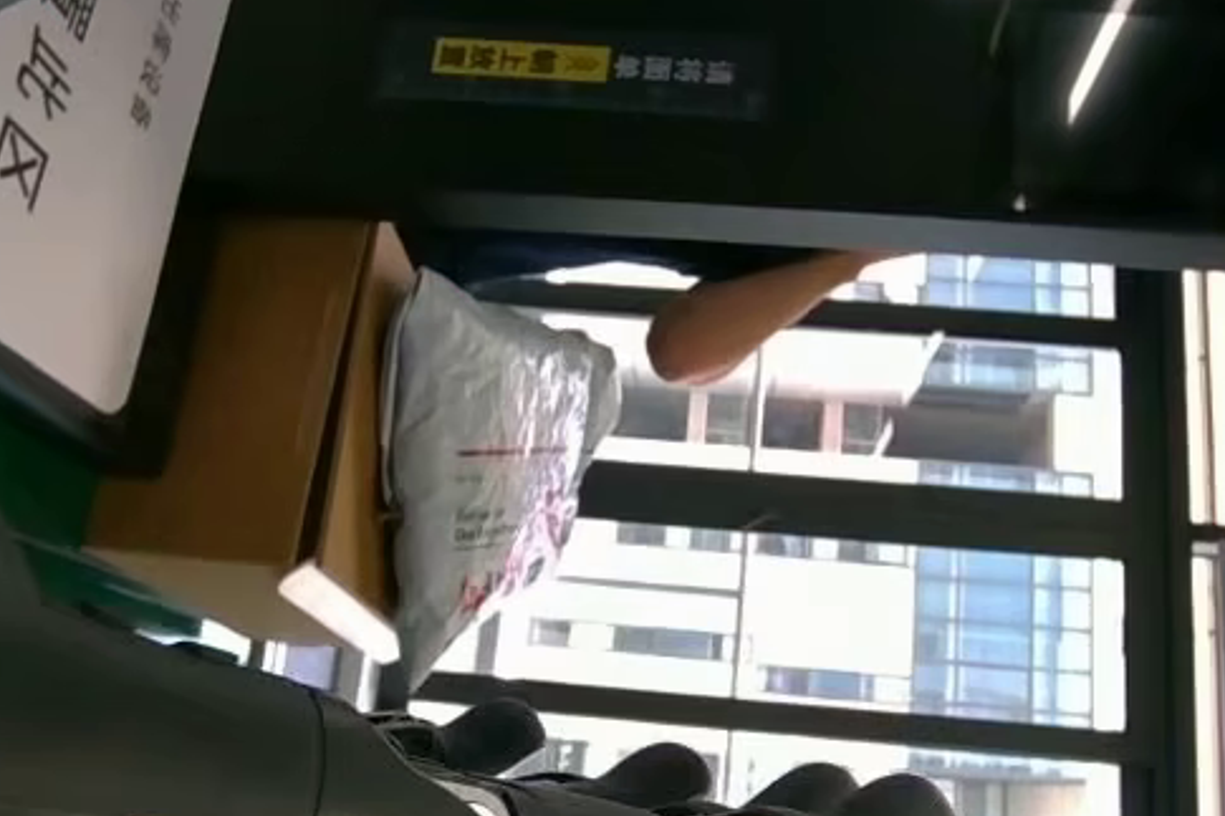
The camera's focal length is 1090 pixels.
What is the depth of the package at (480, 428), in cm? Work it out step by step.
Actual size: about 21.6 cm
Edge pixels: (399, 629), (526, 316)
Apparent size = sqrt((526 - 399)^2 + (629 - 316)^2) = 338 px
Distance = focal length * actual size / apparent size = 1090 * 21.6 / 338 = 69.7 cm
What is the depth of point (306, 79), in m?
0.60
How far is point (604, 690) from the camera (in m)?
3.40
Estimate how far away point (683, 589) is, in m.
3.44
